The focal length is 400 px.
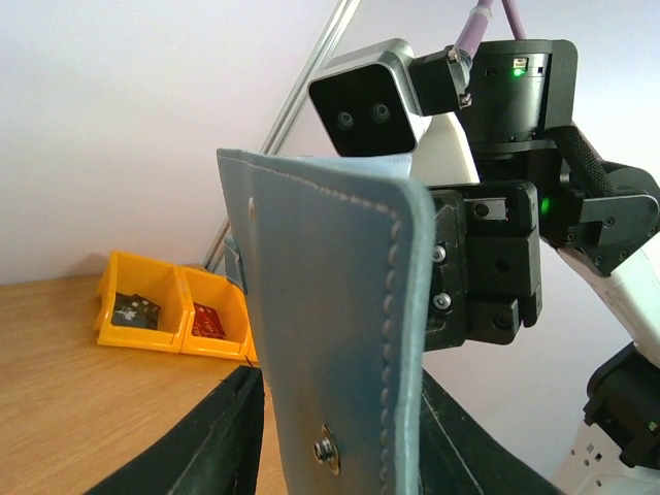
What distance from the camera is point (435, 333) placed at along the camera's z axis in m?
0.170

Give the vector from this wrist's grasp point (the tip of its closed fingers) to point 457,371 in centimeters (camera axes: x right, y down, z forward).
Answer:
(25.2, 21.3, 68.3)

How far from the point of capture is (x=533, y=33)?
2.224 ft

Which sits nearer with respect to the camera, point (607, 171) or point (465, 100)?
point (465, 100)

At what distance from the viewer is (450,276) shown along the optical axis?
0.558ft

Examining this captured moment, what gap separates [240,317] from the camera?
2.460 feet

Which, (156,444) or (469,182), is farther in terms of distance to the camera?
(469,182)

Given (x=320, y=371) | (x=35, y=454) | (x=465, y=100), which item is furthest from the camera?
(x=35, y=454)

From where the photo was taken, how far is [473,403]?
0.769m

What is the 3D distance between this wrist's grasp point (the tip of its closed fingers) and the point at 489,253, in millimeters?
109

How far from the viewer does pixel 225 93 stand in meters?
0.734

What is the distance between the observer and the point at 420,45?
2.562 feet

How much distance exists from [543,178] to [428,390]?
0.213 m

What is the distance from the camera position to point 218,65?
2.244 feet

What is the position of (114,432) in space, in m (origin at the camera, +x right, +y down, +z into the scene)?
(-0.261, 0.232, 0.492)

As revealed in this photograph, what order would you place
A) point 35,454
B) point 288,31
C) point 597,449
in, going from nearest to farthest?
1. point 597,449
2. point 35,454
3. point 288,31

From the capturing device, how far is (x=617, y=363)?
1.314 ft

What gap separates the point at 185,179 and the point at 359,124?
67.8cm

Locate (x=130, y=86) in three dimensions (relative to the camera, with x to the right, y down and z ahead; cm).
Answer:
(-28.5, -23.0, 58.2)

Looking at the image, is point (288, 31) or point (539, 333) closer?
point (539, 333)

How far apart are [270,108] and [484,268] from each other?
770 mm

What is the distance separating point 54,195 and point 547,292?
2.673ft

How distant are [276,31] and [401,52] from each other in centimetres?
68.2

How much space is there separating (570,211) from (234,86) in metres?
0.653

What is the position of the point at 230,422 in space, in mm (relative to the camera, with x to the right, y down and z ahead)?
(-17, 32, 73)

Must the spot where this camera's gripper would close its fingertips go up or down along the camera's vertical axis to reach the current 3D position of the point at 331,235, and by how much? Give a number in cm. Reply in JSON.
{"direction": "up", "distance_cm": 3.5}

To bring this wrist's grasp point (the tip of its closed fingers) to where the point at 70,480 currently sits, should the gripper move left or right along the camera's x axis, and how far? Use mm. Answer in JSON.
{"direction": "left", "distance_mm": 271}
